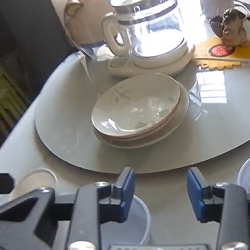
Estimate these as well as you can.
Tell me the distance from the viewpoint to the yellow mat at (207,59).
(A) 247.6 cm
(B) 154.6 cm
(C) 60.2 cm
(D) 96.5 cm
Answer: C
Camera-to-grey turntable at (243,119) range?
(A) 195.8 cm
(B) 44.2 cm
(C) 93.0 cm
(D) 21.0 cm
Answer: B
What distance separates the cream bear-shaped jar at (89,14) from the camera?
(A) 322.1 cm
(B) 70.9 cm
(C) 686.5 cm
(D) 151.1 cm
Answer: B
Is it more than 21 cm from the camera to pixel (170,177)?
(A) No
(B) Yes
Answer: B
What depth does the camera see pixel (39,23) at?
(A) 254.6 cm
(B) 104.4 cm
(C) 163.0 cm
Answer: C
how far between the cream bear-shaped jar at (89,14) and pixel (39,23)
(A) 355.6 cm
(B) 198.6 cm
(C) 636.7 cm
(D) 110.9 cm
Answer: D
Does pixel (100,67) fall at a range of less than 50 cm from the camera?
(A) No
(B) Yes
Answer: A
